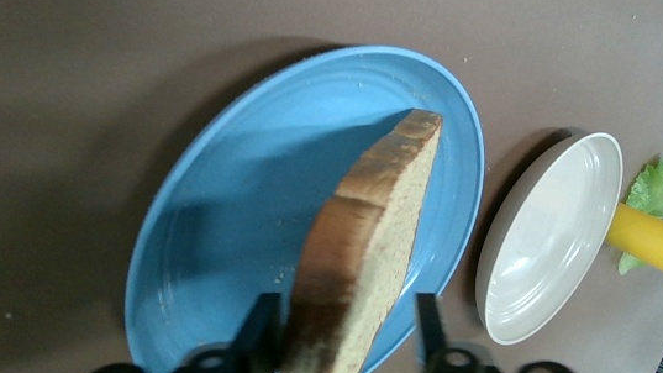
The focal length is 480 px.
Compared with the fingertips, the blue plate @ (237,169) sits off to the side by 49 mm left.
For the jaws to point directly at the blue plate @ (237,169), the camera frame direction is up.
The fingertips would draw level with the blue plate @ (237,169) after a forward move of 40 mm.
